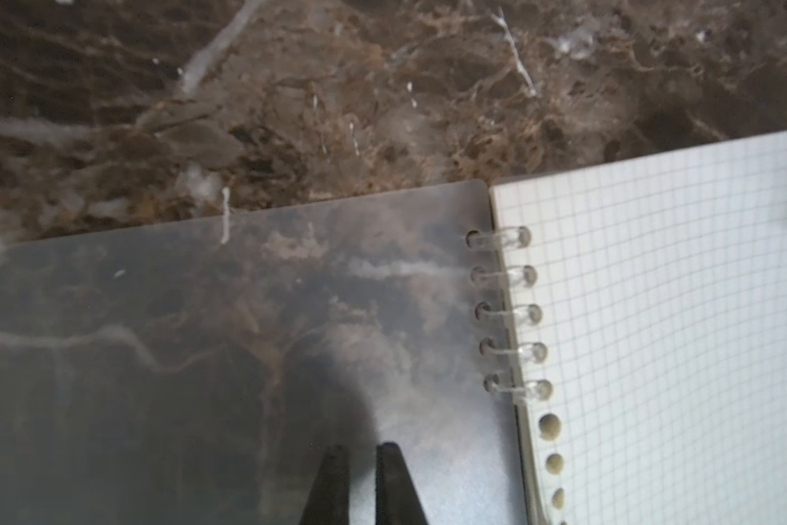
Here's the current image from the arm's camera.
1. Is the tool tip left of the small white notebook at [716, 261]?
yes
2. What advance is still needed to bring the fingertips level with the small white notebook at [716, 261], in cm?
5.2 cm
